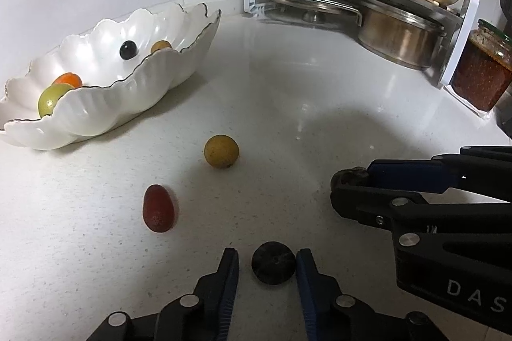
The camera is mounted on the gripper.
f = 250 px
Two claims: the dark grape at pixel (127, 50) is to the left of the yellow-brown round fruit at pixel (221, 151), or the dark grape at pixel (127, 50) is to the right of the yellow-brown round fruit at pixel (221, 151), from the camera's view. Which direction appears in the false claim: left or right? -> right
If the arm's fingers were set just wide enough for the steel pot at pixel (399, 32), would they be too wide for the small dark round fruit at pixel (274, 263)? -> yes
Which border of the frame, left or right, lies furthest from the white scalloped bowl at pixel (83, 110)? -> right
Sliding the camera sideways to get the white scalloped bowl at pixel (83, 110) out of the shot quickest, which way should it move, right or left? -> right
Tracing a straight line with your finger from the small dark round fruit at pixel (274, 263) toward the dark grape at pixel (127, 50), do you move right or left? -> left
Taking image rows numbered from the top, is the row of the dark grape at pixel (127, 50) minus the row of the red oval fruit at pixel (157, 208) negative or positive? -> negative
